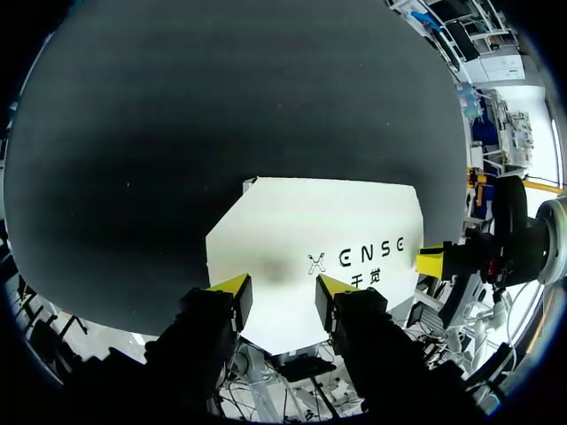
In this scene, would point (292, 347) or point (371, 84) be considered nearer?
point (292, 347)

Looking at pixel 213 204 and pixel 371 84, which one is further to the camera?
pixel 371 84

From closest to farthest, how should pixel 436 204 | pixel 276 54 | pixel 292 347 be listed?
pixel 292 347 < pixel 276 54 < pixel 436 204

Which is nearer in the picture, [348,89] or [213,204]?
[213,204]

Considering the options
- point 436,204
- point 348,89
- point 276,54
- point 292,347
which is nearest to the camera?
point 292,347

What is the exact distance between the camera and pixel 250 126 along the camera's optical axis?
0.161 m

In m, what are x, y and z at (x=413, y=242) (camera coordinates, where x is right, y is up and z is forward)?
(0.159, -0.043, 0.190)

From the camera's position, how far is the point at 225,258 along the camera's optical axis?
122 millimetres

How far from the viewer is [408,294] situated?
18.4cm

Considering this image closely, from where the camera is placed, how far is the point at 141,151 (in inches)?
5.11

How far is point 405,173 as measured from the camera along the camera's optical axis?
0.778 feet

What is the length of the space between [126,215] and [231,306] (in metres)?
0.145

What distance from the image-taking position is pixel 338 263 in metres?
0.147

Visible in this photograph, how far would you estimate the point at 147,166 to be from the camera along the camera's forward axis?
0.134 metres

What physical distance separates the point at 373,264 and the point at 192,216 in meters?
0.177

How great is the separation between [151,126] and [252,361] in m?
1.152

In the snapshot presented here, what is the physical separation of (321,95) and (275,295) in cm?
20.3

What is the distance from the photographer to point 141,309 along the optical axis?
0.143m

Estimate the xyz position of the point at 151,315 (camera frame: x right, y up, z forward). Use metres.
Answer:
(-0.153, -0.124, 0.148)

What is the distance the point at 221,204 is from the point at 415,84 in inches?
15.49

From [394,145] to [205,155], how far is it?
0.792 ft

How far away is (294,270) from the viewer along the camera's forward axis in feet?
0.447

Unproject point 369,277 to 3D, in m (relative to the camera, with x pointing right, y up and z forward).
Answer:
(0.083, -0.068, 0.161)
